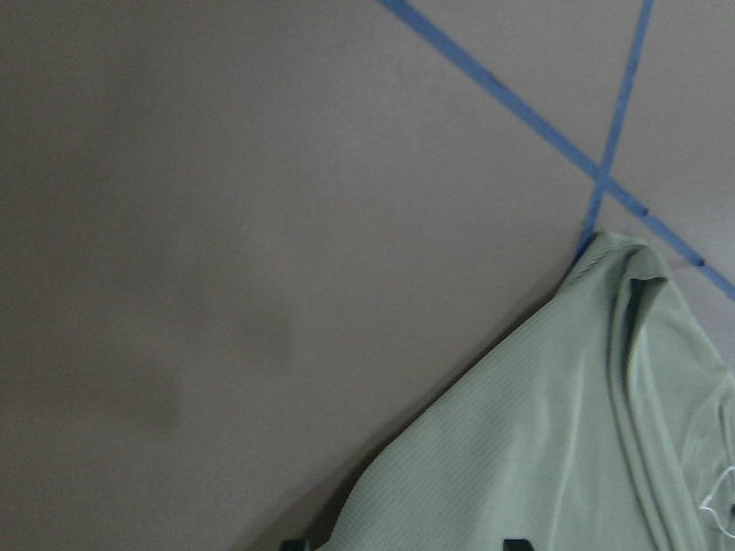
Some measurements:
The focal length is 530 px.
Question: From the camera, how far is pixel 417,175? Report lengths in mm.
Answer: Roughly 239 millimeters from the viewpoint.

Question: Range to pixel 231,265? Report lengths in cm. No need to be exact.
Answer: It's roughly 20 centimeters from the lens.

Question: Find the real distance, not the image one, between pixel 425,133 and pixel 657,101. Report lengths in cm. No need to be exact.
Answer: My estimate is 19 centimeters.

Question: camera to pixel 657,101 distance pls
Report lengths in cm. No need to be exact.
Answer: 33 centimeters.

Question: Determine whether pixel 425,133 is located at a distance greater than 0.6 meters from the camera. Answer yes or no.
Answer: no

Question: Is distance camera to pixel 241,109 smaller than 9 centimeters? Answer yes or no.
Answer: no

